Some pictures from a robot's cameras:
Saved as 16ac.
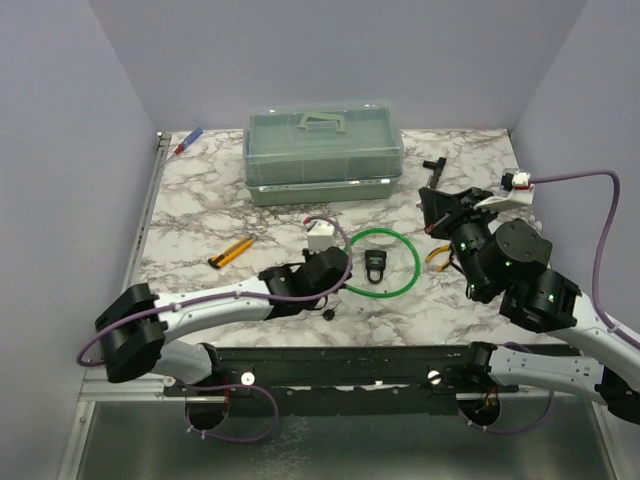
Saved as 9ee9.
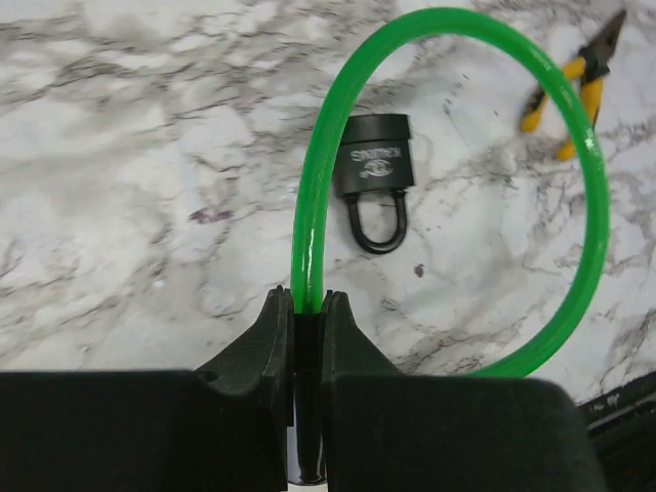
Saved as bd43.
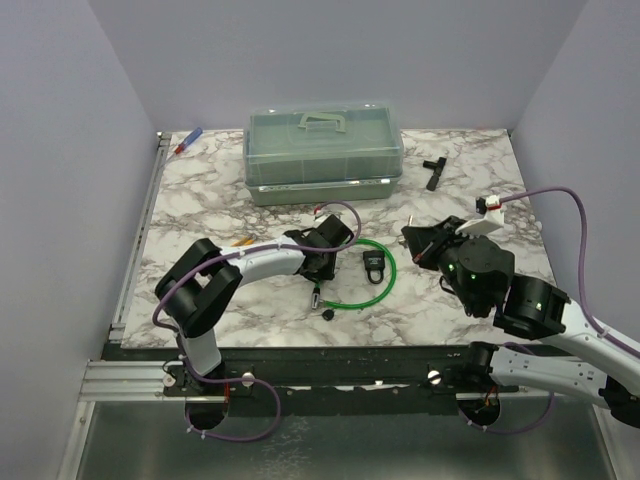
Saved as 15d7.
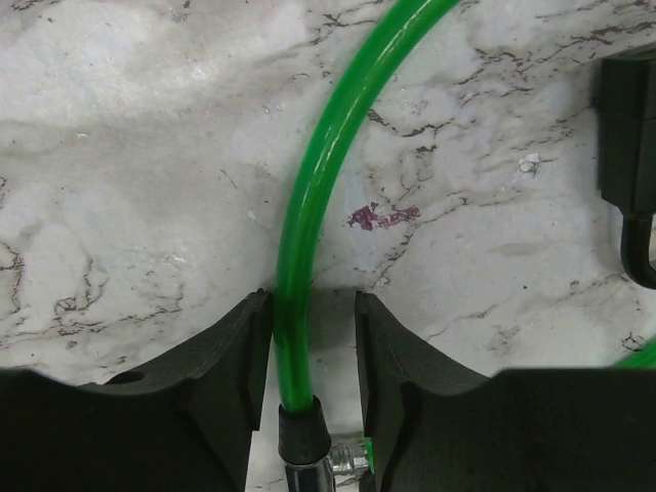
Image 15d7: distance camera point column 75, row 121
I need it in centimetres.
12.4 centimetres
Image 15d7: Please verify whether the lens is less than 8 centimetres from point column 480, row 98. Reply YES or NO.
NO
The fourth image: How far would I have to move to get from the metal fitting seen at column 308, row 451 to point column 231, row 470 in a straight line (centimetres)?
7.2 centimetres
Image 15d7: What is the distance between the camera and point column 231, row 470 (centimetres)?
8.8 centimetres
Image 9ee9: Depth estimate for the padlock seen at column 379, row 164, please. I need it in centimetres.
25.2 centimetres
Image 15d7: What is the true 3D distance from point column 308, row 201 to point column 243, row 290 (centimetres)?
4.5 centimetres
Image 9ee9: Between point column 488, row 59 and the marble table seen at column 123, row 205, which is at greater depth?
Point column 488, row 59
